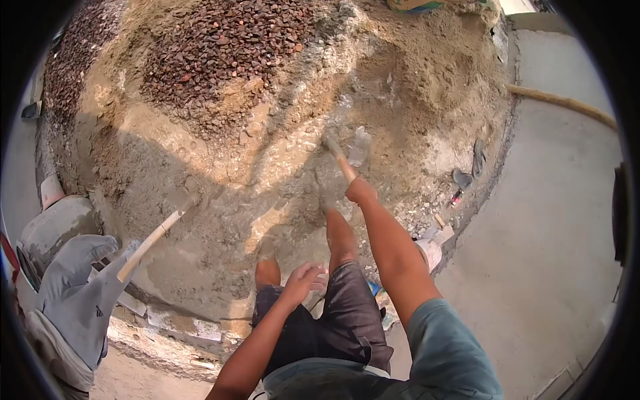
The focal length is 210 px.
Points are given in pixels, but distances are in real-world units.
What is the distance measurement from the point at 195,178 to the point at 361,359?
0.949 metres

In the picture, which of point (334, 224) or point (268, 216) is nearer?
point (334, 224)

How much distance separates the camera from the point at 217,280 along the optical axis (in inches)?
43.36

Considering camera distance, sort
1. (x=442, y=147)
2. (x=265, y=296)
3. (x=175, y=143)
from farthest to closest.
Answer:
(x=442, y=147) → (x=175, y=143) → (x=265, y=296)

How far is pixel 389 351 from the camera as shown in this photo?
0.430 meters

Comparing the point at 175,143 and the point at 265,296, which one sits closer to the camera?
the point at 265,296

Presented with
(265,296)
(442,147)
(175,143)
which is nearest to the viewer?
(265,296)

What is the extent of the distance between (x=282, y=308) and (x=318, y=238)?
2.333 ft

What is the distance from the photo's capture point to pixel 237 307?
1.214 metres

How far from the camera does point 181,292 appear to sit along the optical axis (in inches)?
44.02

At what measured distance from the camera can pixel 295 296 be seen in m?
0.409

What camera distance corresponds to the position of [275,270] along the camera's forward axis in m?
0.909

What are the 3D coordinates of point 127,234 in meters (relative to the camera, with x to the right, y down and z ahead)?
(-1.184, 0.122, 0.883)

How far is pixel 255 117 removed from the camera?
75.9 cm

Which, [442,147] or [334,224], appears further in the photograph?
[442,147]

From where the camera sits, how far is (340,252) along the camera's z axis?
0.652m

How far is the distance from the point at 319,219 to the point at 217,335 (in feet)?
4.084

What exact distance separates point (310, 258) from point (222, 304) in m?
0.705

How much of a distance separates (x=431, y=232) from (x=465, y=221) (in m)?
0.294

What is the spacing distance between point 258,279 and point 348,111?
35.03 inches

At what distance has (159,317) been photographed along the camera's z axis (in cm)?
108.0

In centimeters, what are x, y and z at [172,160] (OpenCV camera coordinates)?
(-68.9, -26.2, 79.2)

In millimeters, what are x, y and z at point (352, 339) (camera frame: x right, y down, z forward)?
(94, 317, 450)
